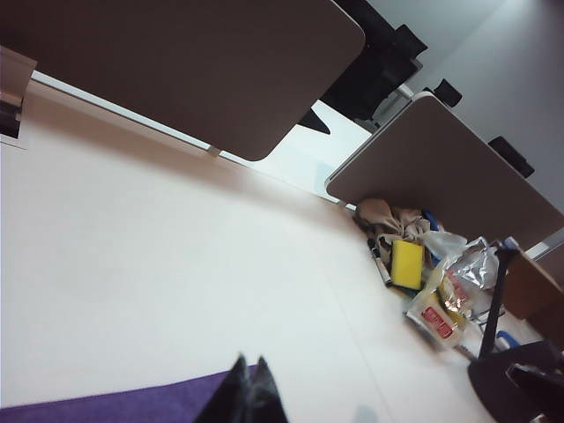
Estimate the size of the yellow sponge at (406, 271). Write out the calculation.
True size ≈ 10.1 cm
Edge pixels: (405, 287), (408, 243)
Size in pixels = sqrt((408 - 405)^2 + (287 - 243)^2) = 44 px
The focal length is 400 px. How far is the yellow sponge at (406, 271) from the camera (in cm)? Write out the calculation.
Distance = focal length * true size / size in pixels = 400 * 10.1 / 44 = 91.8 cm
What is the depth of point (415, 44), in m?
3.088
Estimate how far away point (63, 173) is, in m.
0.497
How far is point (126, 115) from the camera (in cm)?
66.6
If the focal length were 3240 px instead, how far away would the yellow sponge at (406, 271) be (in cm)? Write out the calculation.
Distance = focal length * true size / size in pixels = 3240 * 10.1 / 44 = 743.7 cm
